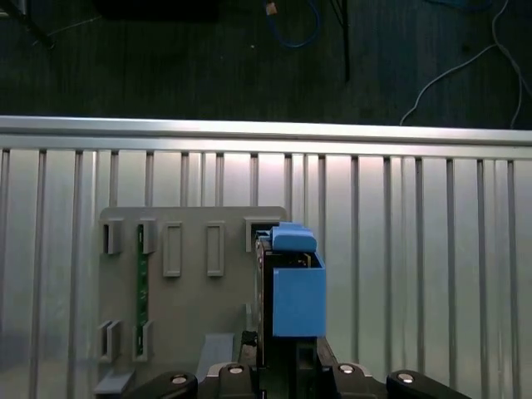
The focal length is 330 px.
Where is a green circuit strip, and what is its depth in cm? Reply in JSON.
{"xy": [141, 257], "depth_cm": 34.1}
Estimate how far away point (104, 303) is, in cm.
35.5
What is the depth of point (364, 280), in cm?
38.6
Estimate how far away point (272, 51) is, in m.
1.232
